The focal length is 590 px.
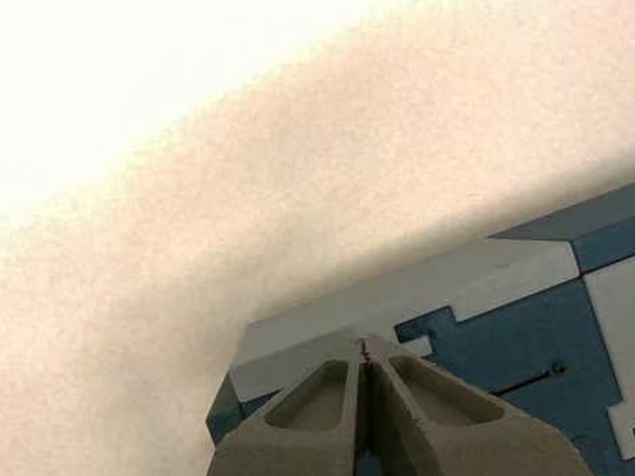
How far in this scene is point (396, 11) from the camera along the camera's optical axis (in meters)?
0.247

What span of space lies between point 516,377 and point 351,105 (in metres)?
0.133

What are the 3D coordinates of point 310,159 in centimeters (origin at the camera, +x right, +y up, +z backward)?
(-0.3, 3.2, -24.5)

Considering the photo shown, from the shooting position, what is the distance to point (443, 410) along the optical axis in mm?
93

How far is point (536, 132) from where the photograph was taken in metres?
0.249

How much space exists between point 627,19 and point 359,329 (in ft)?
0.631

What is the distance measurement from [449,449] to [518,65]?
208 millimetres

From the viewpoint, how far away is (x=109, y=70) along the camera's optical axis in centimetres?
24.1

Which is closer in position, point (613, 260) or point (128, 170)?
point (613, 260)

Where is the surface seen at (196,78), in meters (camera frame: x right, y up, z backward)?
(-0.049, 0.065, -0.243)

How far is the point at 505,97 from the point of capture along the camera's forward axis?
248 mm

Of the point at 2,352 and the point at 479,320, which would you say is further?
the point at 2,352

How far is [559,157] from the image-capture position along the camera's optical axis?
249 millimetres

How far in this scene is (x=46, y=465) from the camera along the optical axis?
240 mm

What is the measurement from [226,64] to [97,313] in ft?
0.376

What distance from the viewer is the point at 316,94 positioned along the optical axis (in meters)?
0.245

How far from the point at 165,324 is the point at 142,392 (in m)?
0.030

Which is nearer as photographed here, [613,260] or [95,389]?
[613,260]

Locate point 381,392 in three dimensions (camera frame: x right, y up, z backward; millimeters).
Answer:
(13, -30, -114)

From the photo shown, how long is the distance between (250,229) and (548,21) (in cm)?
15.3

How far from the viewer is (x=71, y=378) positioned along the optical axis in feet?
0.788
